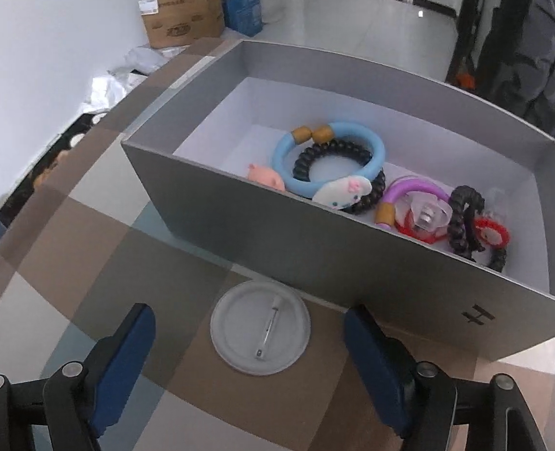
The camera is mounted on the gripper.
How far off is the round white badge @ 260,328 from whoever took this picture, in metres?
0.118 metres.
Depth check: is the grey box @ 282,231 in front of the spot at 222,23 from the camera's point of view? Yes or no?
Yes.
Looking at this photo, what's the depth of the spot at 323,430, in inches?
3.8 inches.
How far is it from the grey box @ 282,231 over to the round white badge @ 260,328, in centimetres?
4.9 centimetres.
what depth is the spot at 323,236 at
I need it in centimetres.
8.6 centimetres.
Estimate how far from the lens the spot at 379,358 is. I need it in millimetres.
81 millimetres.
